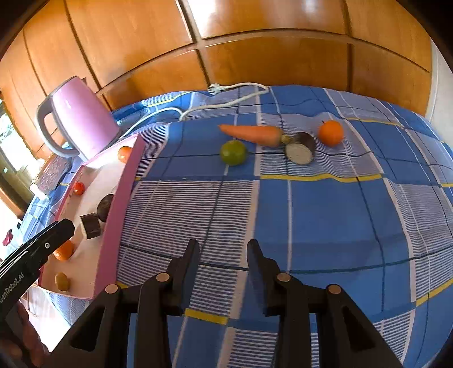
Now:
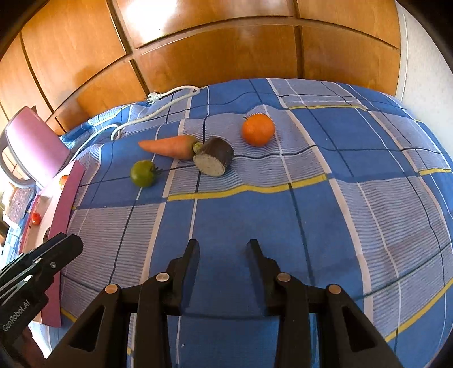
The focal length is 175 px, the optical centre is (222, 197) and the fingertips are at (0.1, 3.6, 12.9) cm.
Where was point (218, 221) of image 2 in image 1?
[311, 199]
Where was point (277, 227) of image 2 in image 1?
[353, 207]
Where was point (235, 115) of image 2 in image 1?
[305, 117]
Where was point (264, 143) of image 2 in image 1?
[335, 144]
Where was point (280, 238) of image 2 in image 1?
[356, 215]
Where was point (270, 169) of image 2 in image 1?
[341, 164]
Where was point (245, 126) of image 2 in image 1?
[322, 128]
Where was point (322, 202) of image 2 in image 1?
[380, 193]
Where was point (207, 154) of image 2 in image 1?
[302, 144]
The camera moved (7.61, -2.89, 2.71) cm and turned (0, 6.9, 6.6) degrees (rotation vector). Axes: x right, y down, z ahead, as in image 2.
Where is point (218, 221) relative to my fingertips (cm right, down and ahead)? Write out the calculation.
In image 1: (311, 199)
Lens distortion: too large to triangulate
Estimated depth ≈ 15.0 cm
Right of the camera = (x - centre x) * depth / focal length = (218 - 222) * 15.0 / 175 = -0.3 cm
Down from the camera = (y - centre y) * depth / focal length = (221 - 197) * 15.0 / 175 = 2.1 cm
Offset = (right, down, depth) - fingertips = (-0.3, 2.1, 15.0) - (0.1, 3.6, 12.9) = (-0.4, -1.5, 2.1) cm
Between the fingers? no
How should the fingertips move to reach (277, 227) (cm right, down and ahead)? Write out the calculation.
In image 1: (353, 207)
Lens distortion: too large to triangulate
Estimated depth ≈ 13.5 cm
Right of the camera ≈ 4.5 cm
Down from the camera ≈ 2.4 cm
Offset = (right, down, depth) - fingertips = (4.5, 2.4, 13.5) - (0.1, 3.6, 12.9) = (4.4, -1.2, 0.6) cm
Between the fingers? maybe
